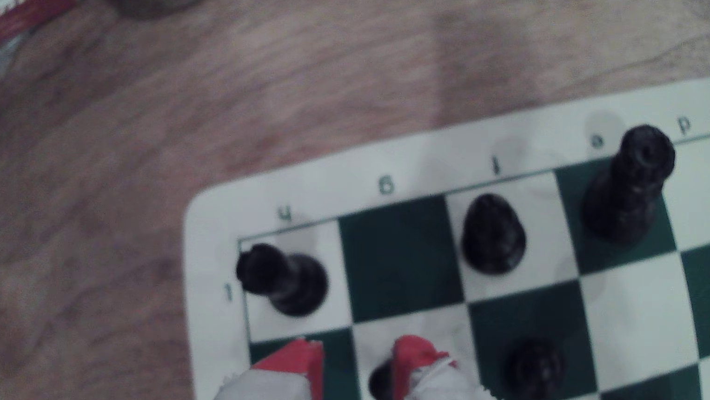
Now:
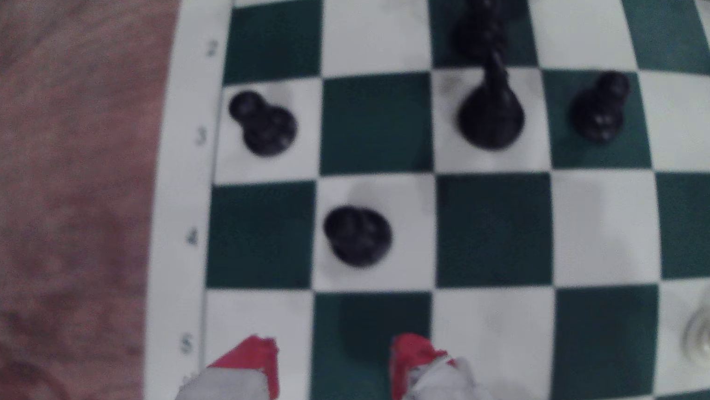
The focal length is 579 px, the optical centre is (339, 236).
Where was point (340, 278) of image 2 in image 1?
out of view
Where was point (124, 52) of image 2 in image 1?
[145, 391]
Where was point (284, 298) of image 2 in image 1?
out of view
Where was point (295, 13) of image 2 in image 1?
[328, 360]
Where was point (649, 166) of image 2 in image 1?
out of view
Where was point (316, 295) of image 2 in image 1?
out of view
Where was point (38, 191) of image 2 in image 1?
out of view
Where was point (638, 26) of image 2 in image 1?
[706, 301]
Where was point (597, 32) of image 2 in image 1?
[663, 329]
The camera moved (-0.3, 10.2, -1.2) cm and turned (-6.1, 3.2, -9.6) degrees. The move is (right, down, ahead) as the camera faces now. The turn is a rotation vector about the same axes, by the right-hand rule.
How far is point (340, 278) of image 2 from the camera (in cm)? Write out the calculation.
Same point in image 1: out of view, so can't triangulate
Depth ~ 17.8 cm
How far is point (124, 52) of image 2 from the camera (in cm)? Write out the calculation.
Same point in image 1: (145, 391)
Lens distortion: too large to triangulate
Depth ~ 21.6 cm
